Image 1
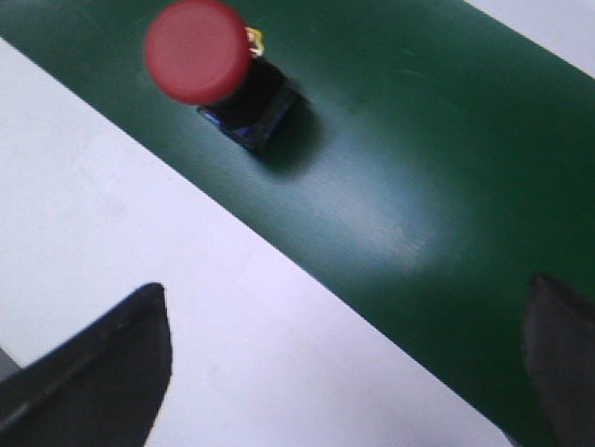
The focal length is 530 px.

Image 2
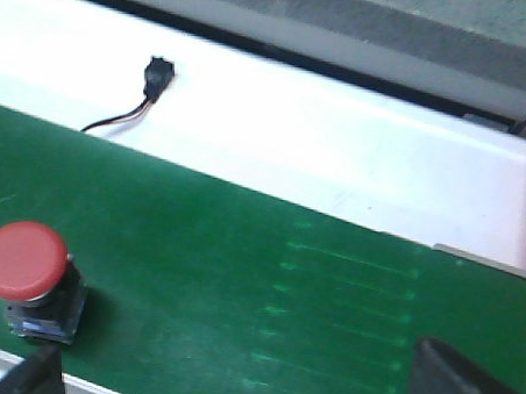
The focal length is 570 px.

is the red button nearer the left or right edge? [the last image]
left
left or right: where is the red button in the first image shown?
left
